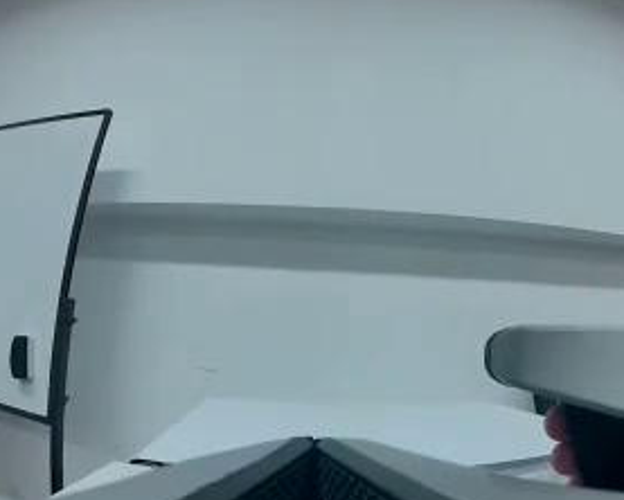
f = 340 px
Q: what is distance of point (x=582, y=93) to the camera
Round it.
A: Estimated at 116 centimeters.
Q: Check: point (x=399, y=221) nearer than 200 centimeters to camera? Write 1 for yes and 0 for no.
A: 1
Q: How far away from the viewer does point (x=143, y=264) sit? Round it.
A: Estimated at 112 centimeters.
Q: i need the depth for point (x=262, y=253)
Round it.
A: Close to 112 centimeters.
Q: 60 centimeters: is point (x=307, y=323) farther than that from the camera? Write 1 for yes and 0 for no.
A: 1
